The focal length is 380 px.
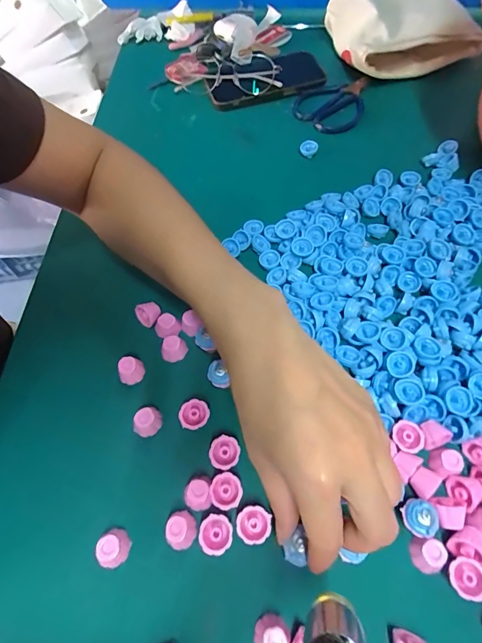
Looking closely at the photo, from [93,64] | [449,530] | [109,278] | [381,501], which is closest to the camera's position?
[381,501]

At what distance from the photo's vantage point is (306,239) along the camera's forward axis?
1.104ft

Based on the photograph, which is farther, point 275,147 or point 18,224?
point 18,224

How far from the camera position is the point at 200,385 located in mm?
293

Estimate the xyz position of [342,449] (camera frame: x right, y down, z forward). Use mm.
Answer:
(46, 58, 176)

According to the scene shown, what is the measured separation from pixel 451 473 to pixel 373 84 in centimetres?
45.5

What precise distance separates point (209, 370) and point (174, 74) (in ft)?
1.314

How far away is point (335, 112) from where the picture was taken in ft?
1.464

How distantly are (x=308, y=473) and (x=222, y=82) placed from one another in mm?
466

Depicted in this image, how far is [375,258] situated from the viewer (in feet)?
1.075

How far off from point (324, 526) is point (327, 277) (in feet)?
0.633

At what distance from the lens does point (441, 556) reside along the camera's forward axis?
22.9cm

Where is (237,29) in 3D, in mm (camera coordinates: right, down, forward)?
(-4, -403, 510)

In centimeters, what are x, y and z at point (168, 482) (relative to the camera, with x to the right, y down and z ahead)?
(-4.9, 11.0, 26.6)

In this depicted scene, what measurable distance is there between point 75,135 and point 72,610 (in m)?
0.309

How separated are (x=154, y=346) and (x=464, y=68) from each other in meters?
0.517

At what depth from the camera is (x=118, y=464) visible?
27.5 centimetres

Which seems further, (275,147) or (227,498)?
(275,147)

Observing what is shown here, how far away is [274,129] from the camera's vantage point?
17.83 inches

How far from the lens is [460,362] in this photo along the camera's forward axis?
0.933 ft

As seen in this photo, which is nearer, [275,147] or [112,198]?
[112,198]

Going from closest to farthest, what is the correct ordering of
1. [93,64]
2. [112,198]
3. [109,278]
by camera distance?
[112,198]
[109,278]
[93,64]

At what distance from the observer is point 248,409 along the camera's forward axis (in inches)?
7.92
